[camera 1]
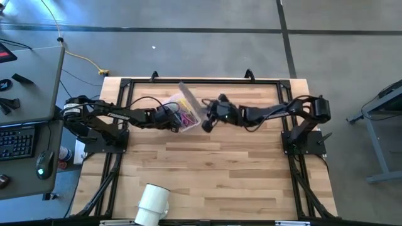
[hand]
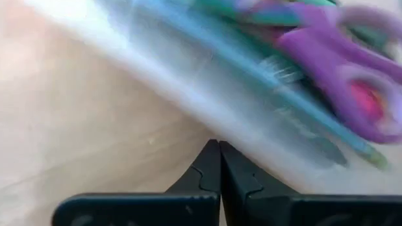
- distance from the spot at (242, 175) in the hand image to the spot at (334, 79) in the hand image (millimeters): 68
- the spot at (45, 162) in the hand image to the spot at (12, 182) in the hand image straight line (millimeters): 14
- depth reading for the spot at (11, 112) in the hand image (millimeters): 91
